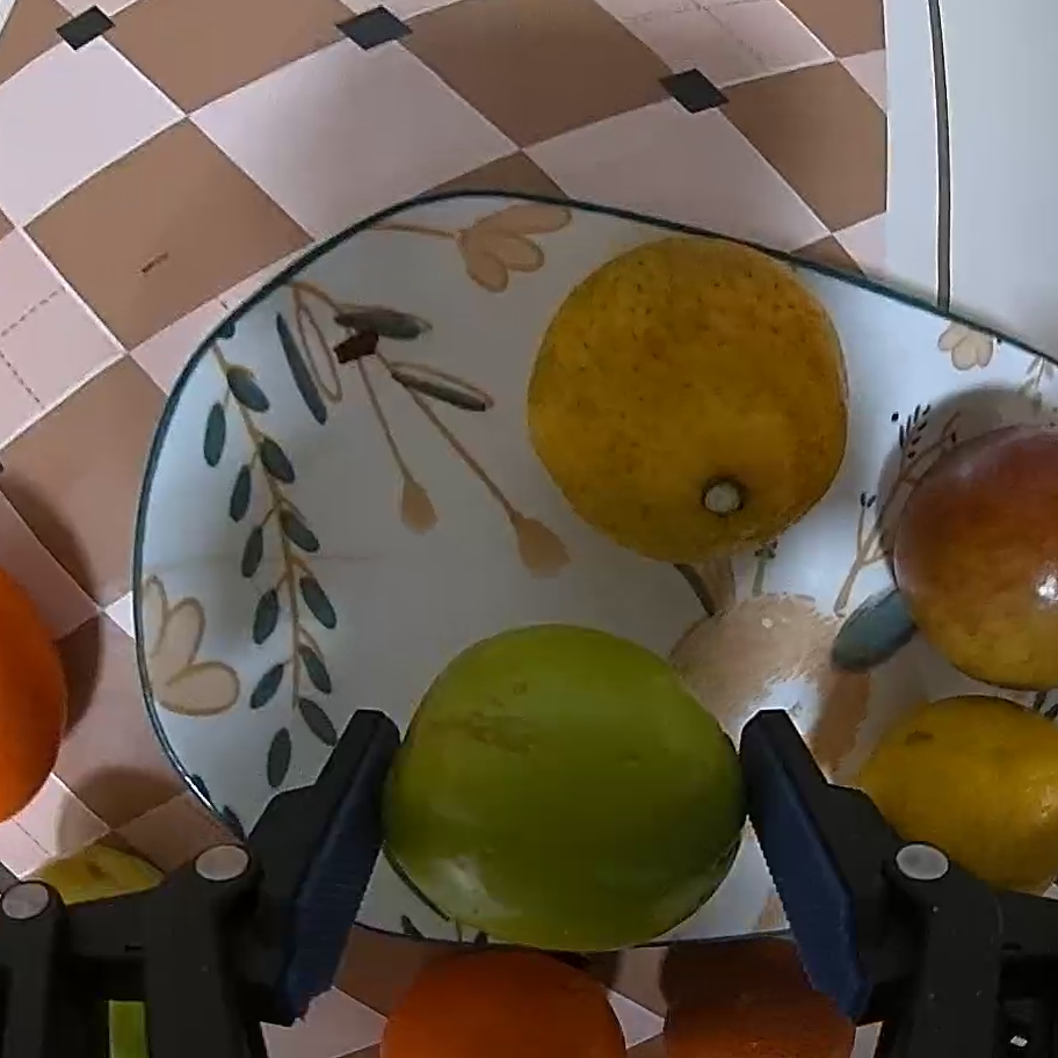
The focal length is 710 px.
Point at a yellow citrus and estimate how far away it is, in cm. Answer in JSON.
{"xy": [688, 396], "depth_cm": 10.2}
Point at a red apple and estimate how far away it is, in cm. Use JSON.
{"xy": [1016, 559], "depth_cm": 12.3}
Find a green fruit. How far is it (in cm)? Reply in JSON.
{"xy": [559, 782], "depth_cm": 8.9}
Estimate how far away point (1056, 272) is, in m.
0.187
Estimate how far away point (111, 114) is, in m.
0.127
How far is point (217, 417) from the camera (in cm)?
12.1
